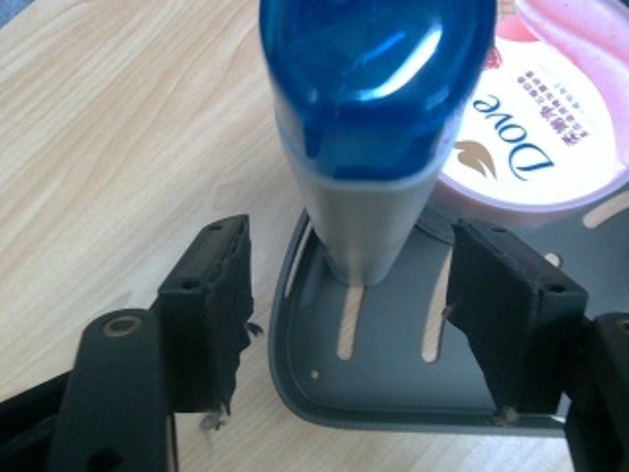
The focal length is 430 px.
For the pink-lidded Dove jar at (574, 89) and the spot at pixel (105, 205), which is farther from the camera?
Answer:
Probably the spot at pixel (105, 205).
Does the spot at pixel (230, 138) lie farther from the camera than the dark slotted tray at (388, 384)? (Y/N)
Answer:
Y.
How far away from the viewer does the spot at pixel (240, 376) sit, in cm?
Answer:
21.0 cm.
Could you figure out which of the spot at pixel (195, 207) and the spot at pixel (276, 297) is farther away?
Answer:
The spot at pixel (195, 207) is further.
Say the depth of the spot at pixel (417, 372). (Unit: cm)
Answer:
Depth: 20.1 cm.
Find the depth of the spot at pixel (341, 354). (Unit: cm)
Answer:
20.6 cm from the camera.
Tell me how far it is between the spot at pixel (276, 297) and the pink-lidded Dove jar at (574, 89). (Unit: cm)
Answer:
Somewhere around 13.6 cm.
